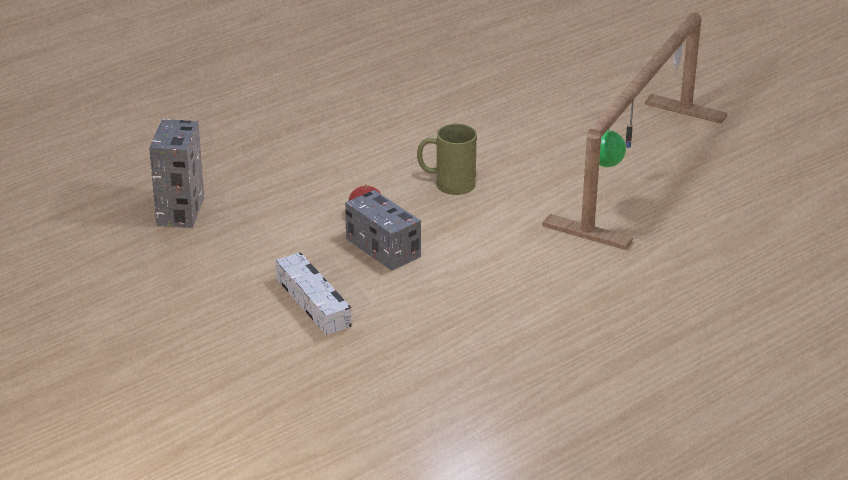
Calculate the distance from the box at (383, 230) to the mug at (453, 158). Measure in cm. A rough figure will do. Say it as you would aloud.
twenty-six centimetres

Camera distance of the mug at (453, 158) in cm? A rough figure will do. Say it as you would aloud.
three hundred twenty-one centimetres

distance from pixel (391, 267) to pixel (657, 183) in cm? A rough figure will do. Say it as you would aloud.
fifty-six centimetres

Which is closer to the camera if you compare the box at (383, 230) and pixel (167, 73)?
the box at (383, 230)

Of the two, pixel (543, 67) and pixel (374, 216), which is closest to the camera?
pixel (374, 216)

Any idea how far pixel (374, 216) is from pixel (361, 242) in cm? A rough figure will do. Say it as you would aloud.
seven centimetres

